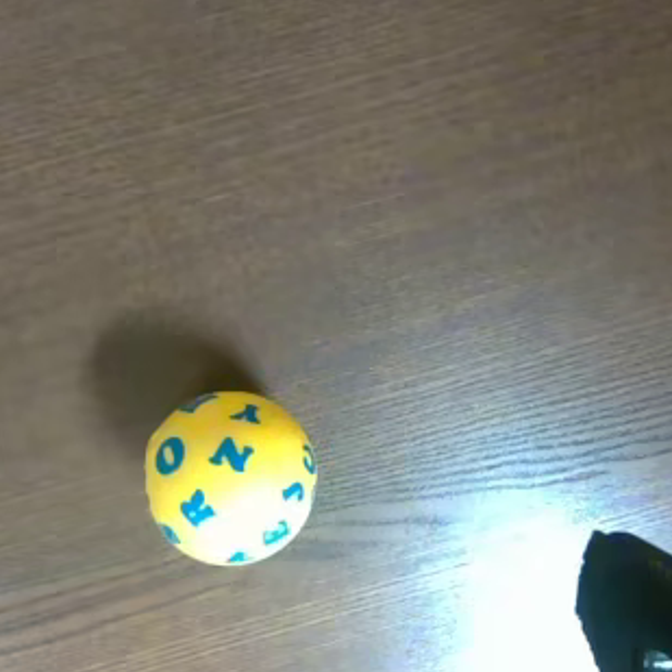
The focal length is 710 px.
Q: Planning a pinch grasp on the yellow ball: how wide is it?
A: 6.1 cm
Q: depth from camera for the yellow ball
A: 24.8 cm
